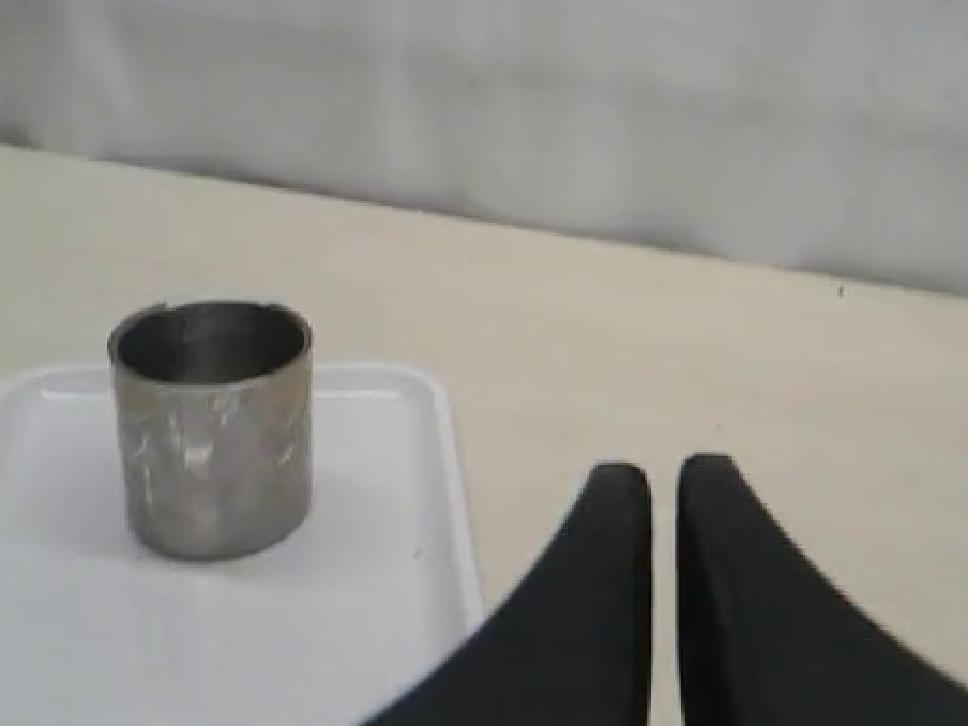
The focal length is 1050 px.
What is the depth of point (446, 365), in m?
0.566
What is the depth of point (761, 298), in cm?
69.9
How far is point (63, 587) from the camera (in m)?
0.394
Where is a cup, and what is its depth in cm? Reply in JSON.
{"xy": [213, 429], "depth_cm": 38.7}
